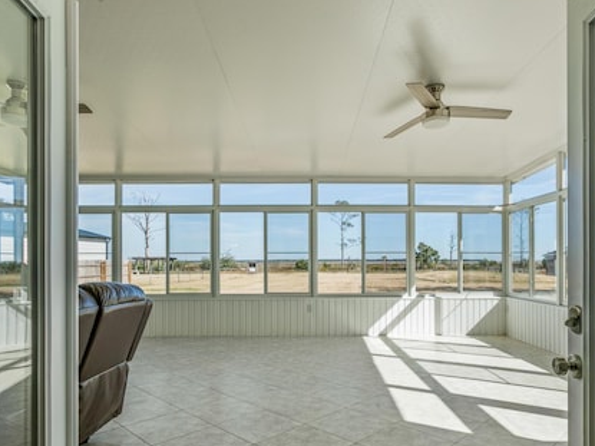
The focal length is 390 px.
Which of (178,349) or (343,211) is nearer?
(178,349)

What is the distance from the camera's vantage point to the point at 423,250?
6704 millimetres

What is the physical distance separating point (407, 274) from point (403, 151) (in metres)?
2.39

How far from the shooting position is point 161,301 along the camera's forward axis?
6693 mm

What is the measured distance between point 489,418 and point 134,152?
17.1 feet

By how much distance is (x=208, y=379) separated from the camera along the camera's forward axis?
13.7ft

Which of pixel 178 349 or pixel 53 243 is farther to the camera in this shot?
pixel 178 349

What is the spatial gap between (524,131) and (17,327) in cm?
492

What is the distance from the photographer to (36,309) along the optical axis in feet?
3.64

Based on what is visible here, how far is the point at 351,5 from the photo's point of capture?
2.39 meters

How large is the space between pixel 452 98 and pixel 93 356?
352 centimetres

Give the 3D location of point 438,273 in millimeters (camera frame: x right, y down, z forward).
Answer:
(2488, 906, 6660)

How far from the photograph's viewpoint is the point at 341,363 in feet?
15.5

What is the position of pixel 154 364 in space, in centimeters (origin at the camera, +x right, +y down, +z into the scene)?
(-177, 179, 479)

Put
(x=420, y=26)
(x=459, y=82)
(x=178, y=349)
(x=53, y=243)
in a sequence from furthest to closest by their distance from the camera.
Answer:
1. (x=178, y=349)
2. (x=459, y=82)
3. (x=420, y=26)
4. (x=53, y=243)

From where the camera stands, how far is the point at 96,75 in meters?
3.29

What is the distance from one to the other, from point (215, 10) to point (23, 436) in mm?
2341

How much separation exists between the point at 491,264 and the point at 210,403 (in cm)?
533

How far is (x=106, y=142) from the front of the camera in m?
5.08

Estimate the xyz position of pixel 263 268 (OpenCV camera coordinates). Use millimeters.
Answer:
(-583, 836, 6806)

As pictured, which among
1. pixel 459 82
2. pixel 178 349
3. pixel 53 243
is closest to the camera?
pixel 53 243

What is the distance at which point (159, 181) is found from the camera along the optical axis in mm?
6907

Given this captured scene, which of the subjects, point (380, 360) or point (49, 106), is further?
point (380, 360)
